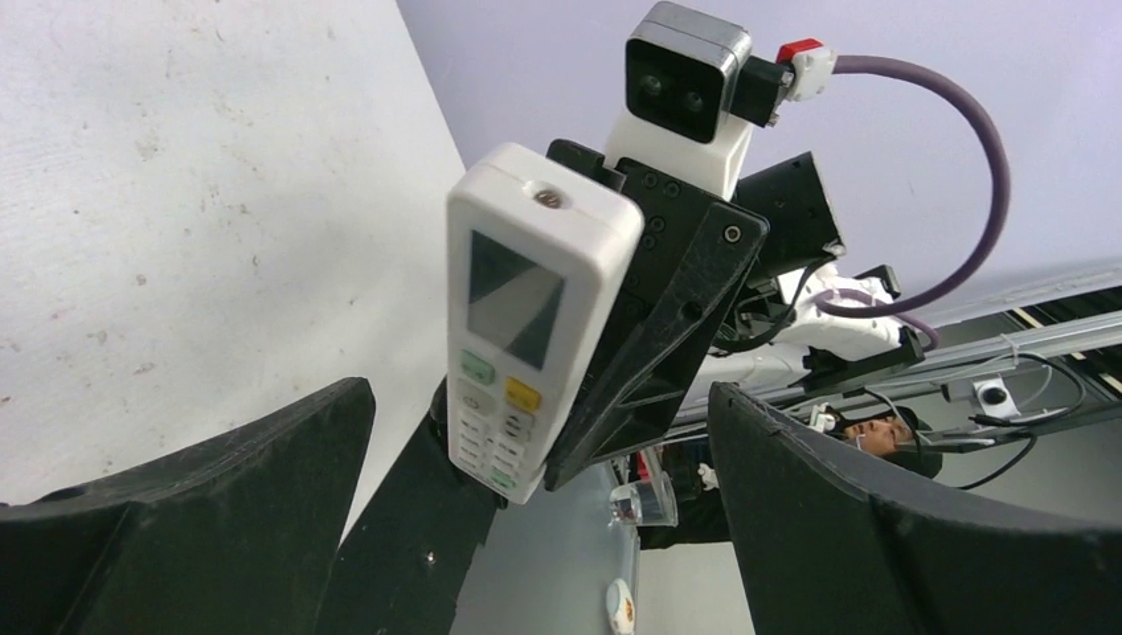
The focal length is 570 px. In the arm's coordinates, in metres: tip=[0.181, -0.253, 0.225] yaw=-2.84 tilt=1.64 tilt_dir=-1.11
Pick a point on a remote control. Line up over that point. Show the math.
Remote control: pixel (529, 299)
Spot straight below the gripper: (538, 389)
Gap right in the picture ≈ -0.033 m
Gap up in the picture ≈ -0.008 m (measured parallel to the ground, though from here the point appears above the landing spot)
Picture right, in the arm's axes = (cos(yaw), sin(yaw)) = (cos(-2.84), sin(-2.84)) = (-0.955, -0.297)
Picture up, in the arm's axes = (-sin(yaw), cos(yaw)) = (0.297, -0.955)
Move = gap right × picture right + gap up × picture up = -0.033 × (-0.955, -0.297) + (-0.008) × (0.297, -0.955) = (0.029, 0.017) m
Goal = tip + move = (0.181, -0.253) + (0.029, 0.017) = (0.210, -0.236) m
Distance to move = √(0.029² + 0.017²) = 0.034 m
Lined up to begin with (within 0.02 m)? 0.034 ≥ 0.02, so no
